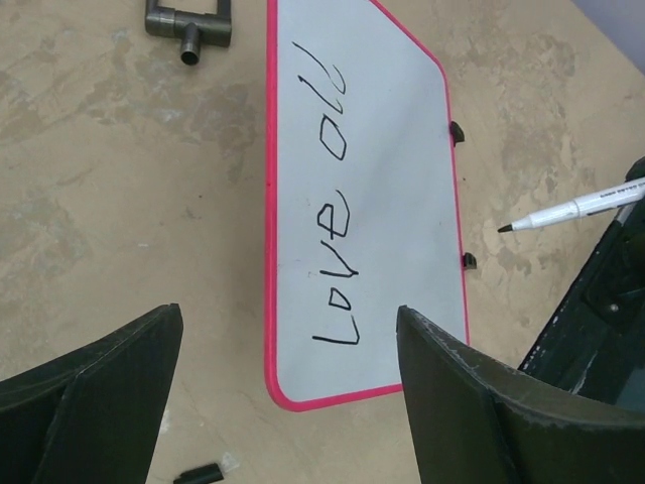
When the point at column 619, row 332 and the point at column 502, row 392 are compared by distance to the camera, the closer is the point at column 502, row 392.
Judging by eye, the point at column 344, row 225 is 31.8 cm from the camera.
The estimated depth of the point at column 362, row 23 from the camera is 38.3 cm.
The scene depth at the point at column 86, row 223 is 39.5 cm.
Between the point at column 619, row 332 and the point at column 450, row 203, the distance is 27.1 cm.
